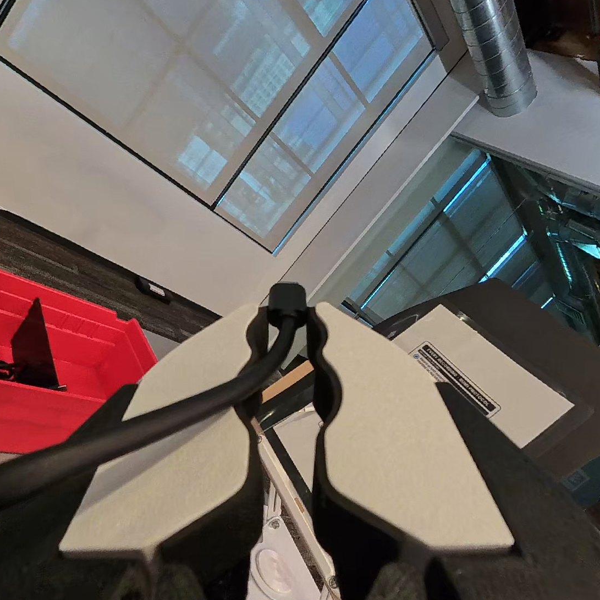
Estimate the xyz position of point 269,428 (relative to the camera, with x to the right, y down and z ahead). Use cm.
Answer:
(-4.2, 17.2, 57.1)

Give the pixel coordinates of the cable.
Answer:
(111, 446)

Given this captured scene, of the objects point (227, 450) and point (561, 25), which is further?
point (561, 25)

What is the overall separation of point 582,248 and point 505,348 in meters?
4.71

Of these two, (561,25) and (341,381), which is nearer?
(341,381)

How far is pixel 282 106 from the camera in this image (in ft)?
10.81

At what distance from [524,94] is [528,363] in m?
3.35

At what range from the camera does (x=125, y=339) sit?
67.2 centimetres

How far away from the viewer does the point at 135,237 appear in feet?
10.33

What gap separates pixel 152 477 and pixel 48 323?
62.2 cm

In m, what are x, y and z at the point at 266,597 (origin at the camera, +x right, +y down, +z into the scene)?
(-0.044, 0.375, 0.527)

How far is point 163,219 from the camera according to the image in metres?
3.19

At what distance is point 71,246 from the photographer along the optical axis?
297.2 cm

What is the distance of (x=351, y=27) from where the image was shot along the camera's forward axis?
127.93 inches

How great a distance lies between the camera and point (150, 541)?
6.2cm

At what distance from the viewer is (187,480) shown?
71mm

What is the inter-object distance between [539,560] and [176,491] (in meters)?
0.06

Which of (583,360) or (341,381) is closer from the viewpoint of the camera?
(341,381)
